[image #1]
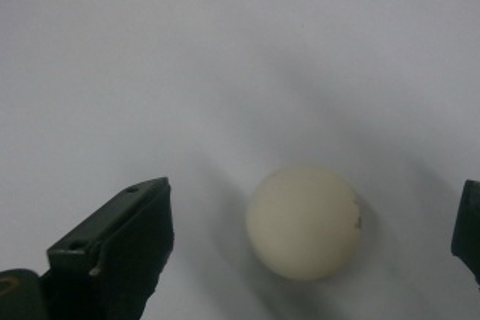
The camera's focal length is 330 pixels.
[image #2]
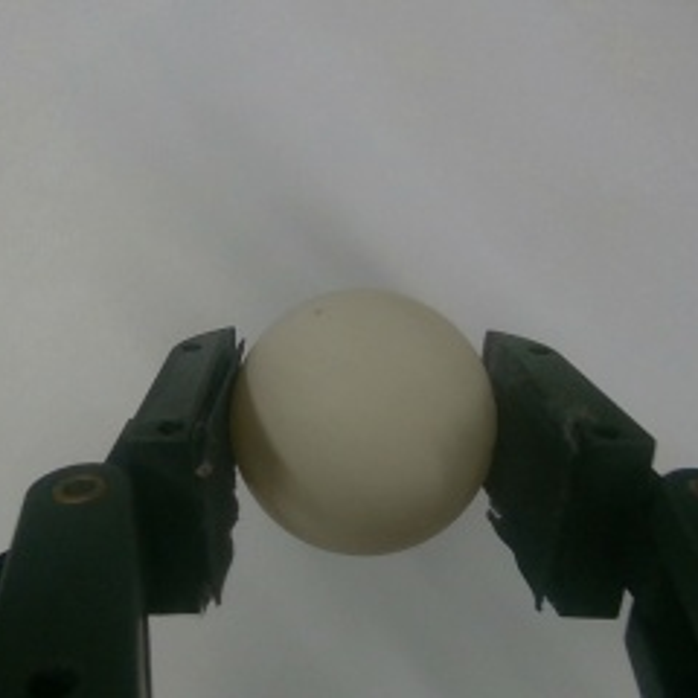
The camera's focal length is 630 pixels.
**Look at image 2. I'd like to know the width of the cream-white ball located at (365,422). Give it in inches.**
1.5 inches

